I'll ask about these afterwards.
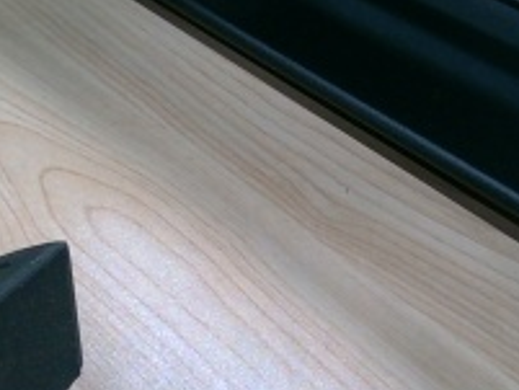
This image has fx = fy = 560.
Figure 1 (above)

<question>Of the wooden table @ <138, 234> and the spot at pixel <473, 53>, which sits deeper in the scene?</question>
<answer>the spot at pixel <473, 53></answer>
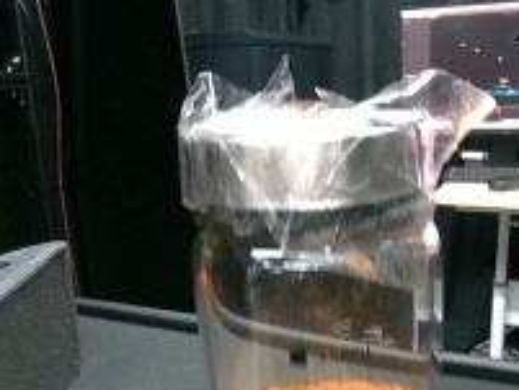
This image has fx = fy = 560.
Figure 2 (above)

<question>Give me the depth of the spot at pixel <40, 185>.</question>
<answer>about 1.435 metres</answer>
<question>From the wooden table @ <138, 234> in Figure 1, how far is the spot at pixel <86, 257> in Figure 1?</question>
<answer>about 0.022 metres</answer>
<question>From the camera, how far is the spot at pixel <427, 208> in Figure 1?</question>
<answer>about 0.266 metres</answer>
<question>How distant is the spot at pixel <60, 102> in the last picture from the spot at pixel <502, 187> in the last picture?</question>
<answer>about 1.159 metres</answer>
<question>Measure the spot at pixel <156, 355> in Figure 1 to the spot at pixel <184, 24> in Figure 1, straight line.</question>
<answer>about 0.237 metres</answer>
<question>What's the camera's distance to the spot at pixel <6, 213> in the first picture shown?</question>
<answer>about 0.218 metres</answer>
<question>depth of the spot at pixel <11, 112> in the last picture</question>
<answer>about 1.427 metres</answer>
